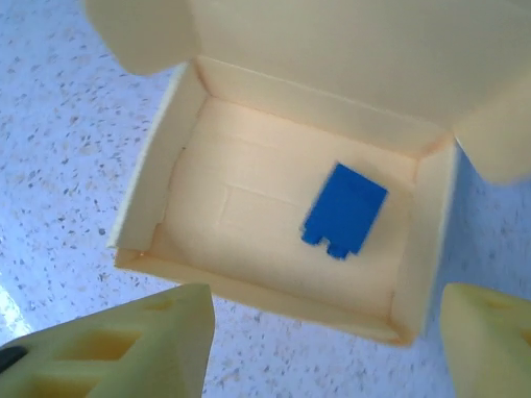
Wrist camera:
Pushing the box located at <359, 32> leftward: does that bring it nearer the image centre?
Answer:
Yes.
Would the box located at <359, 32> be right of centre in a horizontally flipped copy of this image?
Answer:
No.
